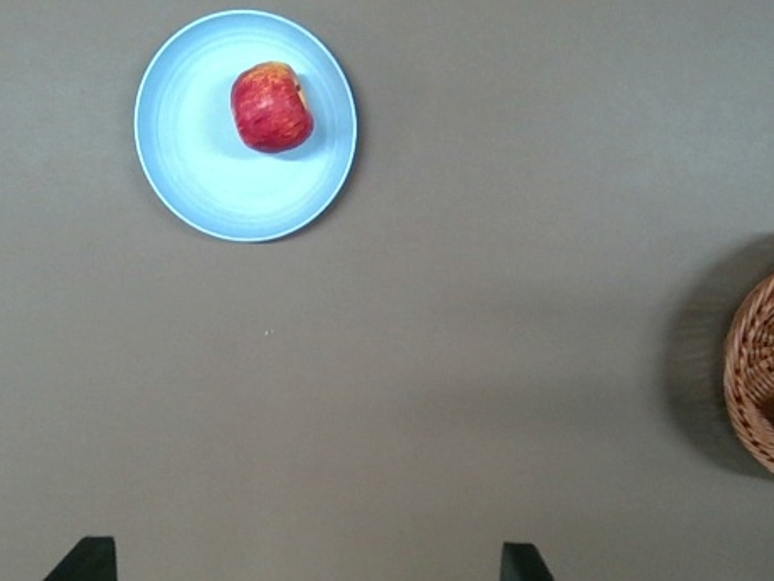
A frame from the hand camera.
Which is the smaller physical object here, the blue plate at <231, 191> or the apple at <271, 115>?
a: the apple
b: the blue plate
a
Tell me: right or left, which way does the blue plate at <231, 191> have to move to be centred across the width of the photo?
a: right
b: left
a
